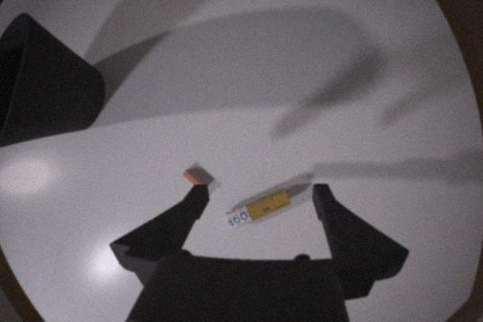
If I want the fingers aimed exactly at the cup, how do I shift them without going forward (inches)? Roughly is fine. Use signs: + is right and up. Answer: [-5, 3]
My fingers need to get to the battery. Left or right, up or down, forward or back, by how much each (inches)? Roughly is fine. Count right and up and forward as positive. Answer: [0, -1, 1]
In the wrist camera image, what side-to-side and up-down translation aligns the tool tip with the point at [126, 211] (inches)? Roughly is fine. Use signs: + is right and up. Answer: [-5, -1]
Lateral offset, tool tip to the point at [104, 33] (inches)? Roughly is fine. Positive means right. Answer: -6
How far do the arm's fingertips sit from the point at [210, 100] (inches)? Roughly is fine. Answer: 3
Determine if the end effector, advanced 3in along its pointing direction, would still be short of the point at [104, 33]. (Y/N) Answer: N
